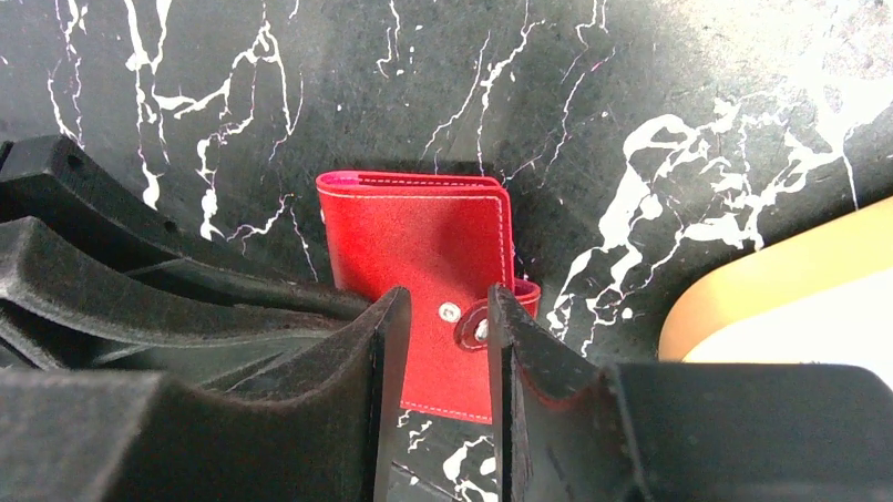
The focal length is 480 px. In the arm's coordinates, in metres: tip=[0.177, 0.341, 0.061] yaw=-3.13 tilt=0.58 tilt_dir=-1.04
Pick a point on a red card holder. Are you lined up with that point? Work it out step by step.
Red card holder: at (419, 227)
Going straight down, the gripper lands at: (472, 262)
Offset right in the image ≈ -0.020 m
Offset up in the image ≈ 0.011 m
Image right, in the arm's axes = (cos(yaw), sin(yaw)) = (cos(-3.13), sin(-3.13)) = (-1.000, -0.012)
Image up, in the arm's axes = (-sin(yaw), cos(yaw)) = (0.012, -1.000)
Move = offset right × image right + offset up × image up = -0.020 × (-1.000, -0.012) + 0.011 × (0.012, -1.000) = (0.020, -0.011) m
New position = tip + move = (0.177, 0.341) + (0.020, -0.011) = (0.197, 0.330) m
Length of the move = √(0.020² + (-0.011)²) = 0.023 m
Lined up (within 0.02 m)? 0.023 ≥ 0.02, so no
